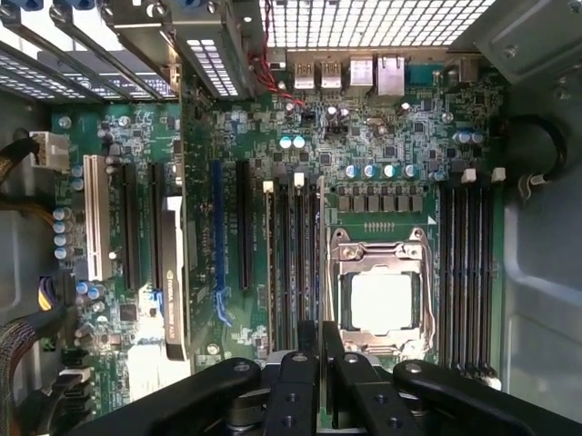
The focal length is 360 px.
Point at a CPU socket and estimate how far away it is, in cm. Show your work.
Pixel: (383, 292)
Opposite edges: (381, 242), (381, 354)
Size in the image = 354 - 242 = 112 px
Physical size: about 8.1 cm
Distance = focal length * physical size / size in the image = 360 * 8.1 / 112 = 26.0 cm
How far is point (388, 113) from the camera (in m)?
0.253
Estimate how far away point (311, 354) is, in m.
0.115
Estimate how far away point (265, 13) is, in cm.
17.1
